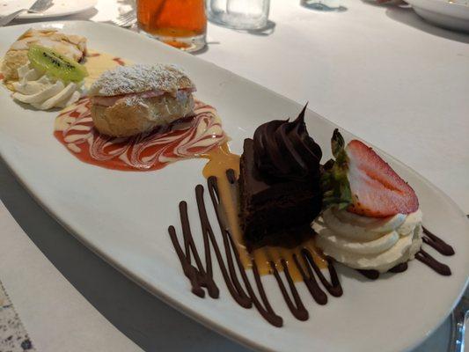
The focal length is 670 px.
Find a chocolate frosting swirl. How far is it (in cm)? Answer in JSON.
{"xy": [286, 150], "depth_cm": 31.7}
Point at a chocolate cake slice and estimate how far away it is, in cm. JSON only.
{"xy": [280, 179], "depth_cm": 32.0}
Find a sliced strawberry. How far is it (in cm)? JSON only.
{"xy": [365, 182], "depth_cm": 31.3}
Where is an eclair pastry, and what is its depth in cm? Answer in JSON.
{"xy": [140, 99], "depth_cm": 38.9}
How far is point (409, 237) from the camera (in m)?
0.31
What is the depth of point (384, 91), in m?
0.50
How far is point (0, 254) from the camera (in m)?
0.30
